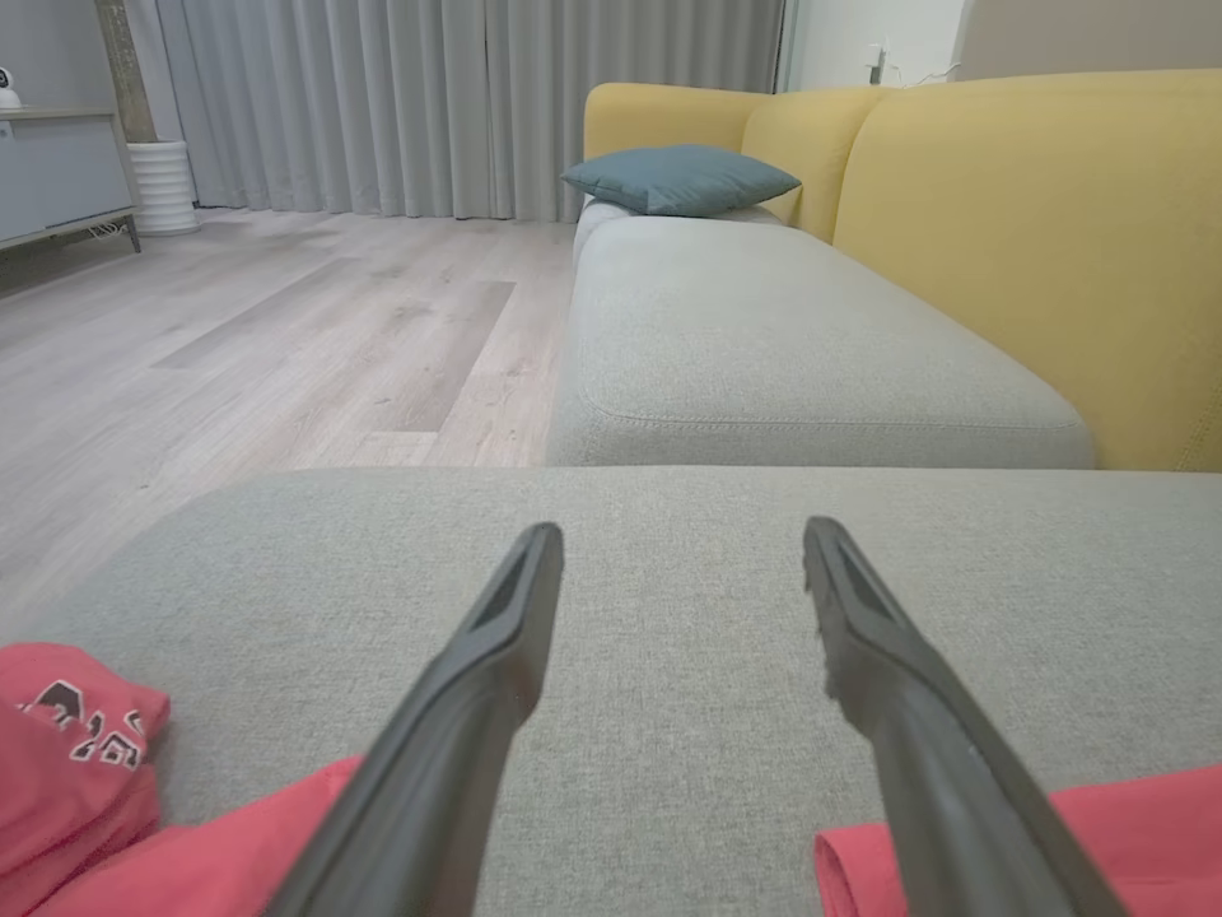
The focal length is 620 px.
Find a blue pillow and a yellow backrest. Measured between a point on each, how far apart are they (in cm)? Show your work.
Blue pillow: pixel (688, 180), depth ≈ 153.4 cm
Yellow backrest: pixel (1203, 233), depth ≈ 56.7 cm
Difference across the image ≈ 70.6 cm
Depth difference = 153.4 - 56.7 = 96.7 cm
Total distance = √(difference across the image² + depth difference²) = √(70.6² + 96.7²) = 119.7 cm
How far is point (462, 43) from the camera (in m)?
2.993
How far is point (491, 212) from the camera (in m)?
3.399
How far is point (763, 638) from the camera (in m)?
0.268
